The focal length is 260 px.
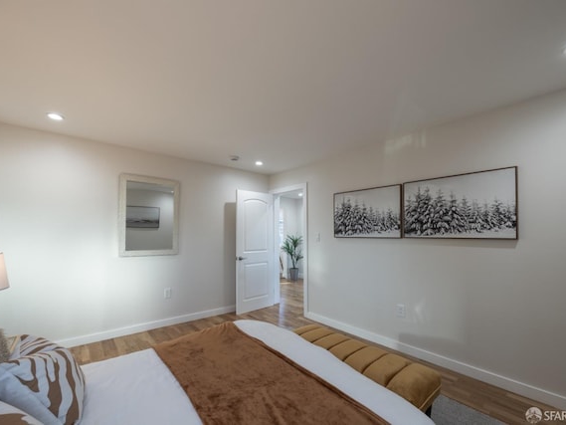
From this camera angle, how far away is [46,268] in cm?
279

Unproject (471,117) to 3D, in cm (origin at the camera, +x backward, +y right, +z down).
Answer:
(-255, 178, -90)

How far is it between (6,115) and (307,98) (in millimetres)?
2879

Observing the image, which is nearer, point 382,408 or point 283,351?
point 382,408

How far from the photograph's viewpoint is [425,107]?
239 cm

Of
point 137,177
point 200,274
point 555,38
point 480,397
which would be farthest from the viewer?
point 200,274

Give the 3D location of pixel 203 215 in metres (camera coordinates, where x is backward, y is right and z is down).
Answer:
(-4.09, -1.25, 0.04)

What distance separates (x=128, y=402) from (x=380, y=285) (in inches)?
108

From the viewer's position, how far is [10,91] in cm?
201

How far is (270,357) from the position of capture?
1601mm

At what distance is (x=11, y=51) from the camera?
1.57 meters

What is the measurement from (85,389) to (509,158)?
11.1 feet

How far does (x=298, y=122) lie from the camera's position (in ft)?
8.74

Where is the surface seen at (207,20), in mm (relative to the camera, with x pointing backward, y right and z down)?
(-1384, -404, -1021)

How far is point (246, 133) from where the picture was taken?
2944 millimetres

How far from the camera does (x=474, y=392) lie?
2.23 m

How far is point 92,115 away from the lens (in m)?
2.45

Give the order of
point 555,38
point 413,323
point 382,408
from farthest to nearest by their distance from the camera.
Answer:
1. point 413,323
2. point 555,38
3. point 382,408

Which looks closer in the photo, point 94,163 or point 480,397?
point 480,397

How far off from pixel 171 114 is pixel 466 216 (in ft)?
9.67

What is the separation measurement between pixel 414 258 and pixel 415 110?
151 cm

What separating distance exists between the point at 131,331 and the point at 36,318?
1.00m

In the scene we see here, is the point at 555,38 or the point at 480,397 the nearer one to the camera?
the point at 555,38
